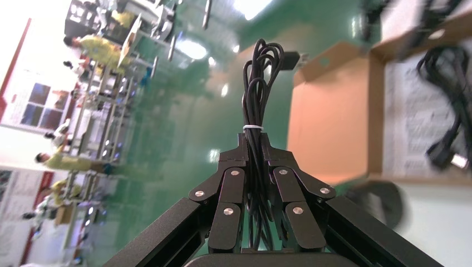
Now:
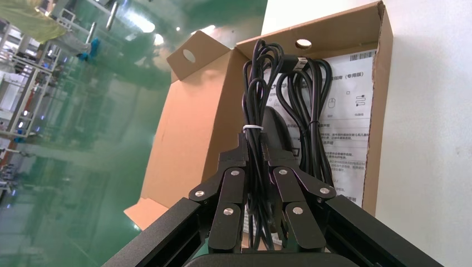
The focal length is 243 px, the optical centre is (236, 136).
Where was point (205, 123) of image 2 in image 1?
[354, 108]
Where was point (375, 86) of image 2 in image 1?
out of view
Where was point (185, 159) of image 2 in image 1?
[337, 139]
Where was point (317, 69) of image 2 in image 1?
[458, 51]
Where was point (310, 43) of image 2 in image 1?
[442, 34]
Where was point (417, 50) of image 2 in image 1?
out of view
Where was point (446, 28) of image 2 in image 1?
out of view
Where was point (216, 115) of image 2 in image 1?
[366, 100]
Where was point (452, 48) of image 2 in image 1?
out of view
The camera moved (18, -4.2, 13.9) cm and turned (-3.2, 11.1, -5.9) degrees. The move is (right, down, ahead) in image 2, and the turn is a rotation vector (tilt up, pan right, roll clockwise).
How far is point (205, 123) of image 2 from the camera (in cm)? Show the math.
Same point in image 1: (354, 108)
Lens distortion: small
Without the rotation = (354, 108) rotated by (3.2, -11.1, 5.9) degrees = (304, 106)
Parallax in x = 304 − 205 = 99 px
Pixels from centre = 304 − 236 = 68 px
Depth = (focal length × move right − pixels from centre × move ahead) / parallax = (243 × 18 − 68 × 13.9) / 99 = (4374 − 945.2) / 99 = 3428.8 / 99 = 34.6 cm
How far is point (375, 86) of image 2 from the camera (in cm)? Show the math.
Same point in image 1: out of view, so can't triangulate
Estimated depth ≈ 20.5 cm
